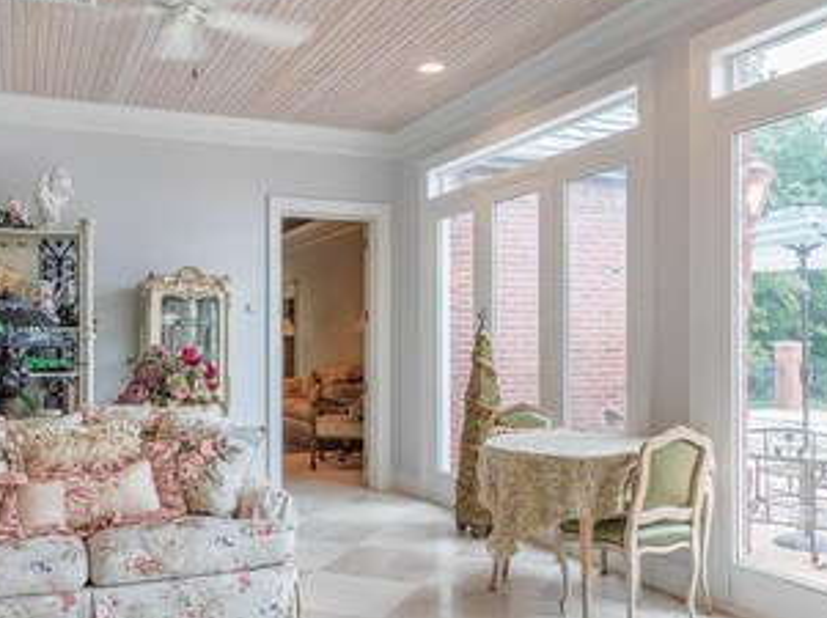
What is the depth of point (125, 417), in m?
4.082
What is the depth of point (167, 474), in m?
3.746
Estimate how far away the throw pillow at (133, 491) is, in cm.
355.9
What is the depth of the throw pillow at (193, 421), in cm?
404.7
